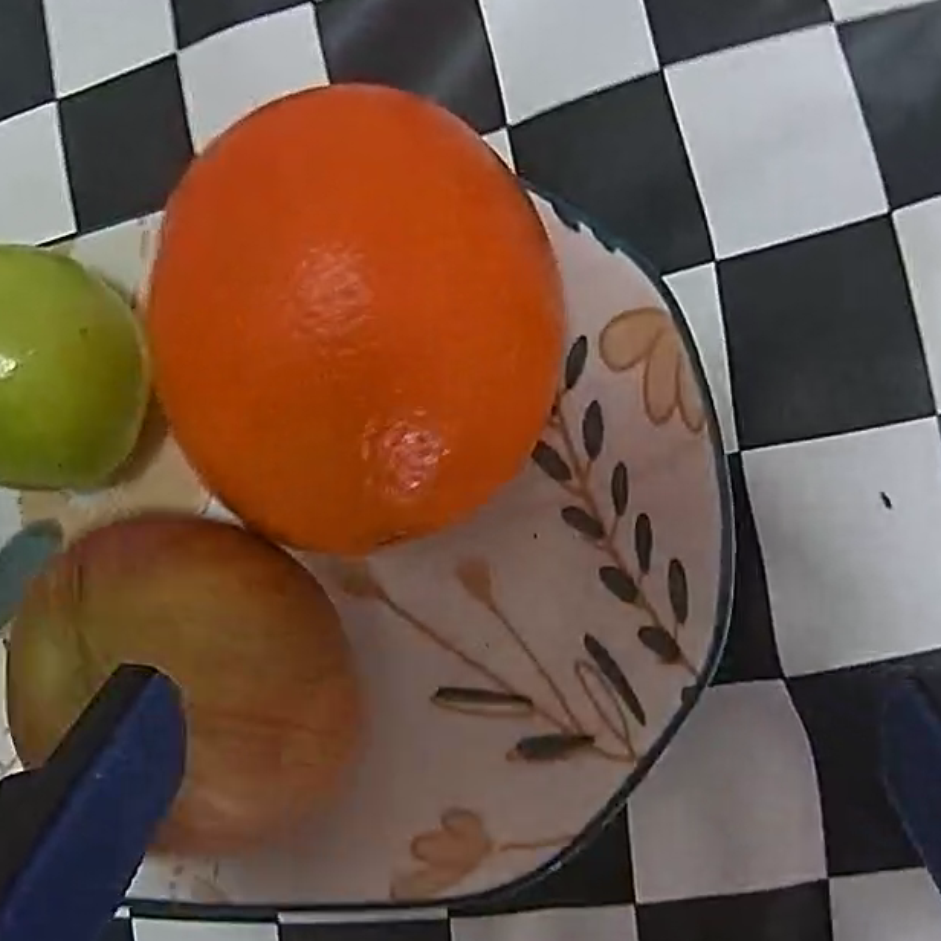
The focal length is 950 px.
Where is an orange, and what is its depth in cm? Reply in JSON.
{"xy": [356, 315], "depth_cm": 14.3}
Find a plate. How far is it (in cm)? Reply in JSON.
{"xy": [628, 604], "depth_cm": 17.9}
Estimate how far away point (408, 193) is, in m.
0.145
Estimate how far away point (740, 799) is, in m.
0.166
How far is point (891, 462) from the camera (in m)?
0.167
